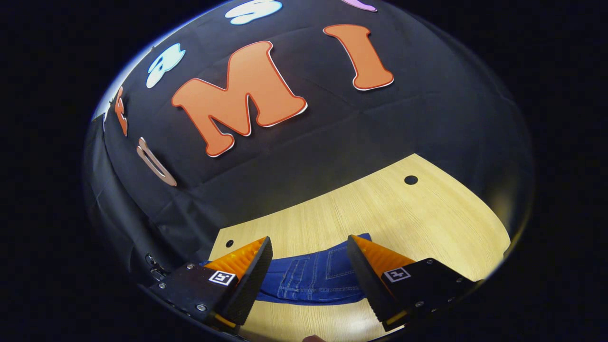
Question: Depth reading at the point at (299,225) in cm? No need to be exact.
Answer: 55 centimeters

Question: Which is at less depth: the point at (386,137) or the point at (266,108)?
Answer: The point at (266,108)

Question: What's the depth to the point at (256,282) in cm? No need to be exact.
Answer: 9 centimeters

